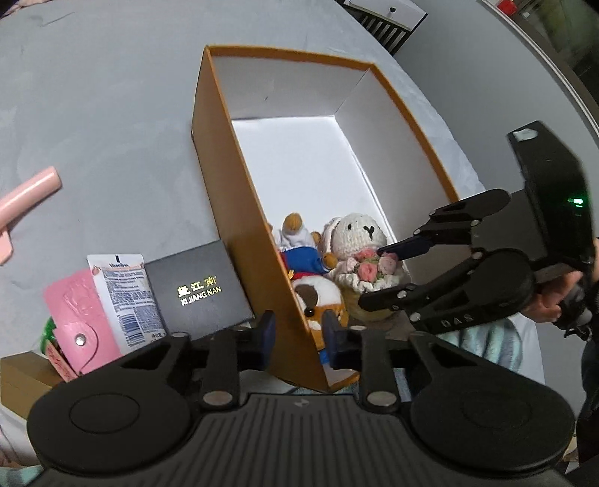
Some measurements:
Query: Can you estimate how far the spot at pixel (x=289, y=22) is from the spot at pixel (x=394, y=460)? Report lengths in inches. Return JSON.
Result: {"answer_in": 29.3}
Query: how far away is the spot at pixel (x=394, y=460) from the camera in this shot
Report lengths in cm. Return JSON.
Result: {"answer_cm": 4.0}
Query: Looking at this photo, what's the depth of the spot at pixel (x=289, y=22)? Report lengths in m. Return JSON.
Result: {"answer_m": 0.504}
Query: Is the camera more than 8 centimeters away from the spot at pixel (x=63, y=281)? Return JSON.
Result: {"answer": true}
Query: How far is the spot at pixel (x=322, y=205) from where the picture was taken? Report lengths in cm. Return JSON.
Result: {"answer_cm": 32.3}
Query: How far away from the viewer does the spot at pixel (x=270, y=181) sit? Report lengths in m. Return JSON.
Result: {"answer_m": 0.305}
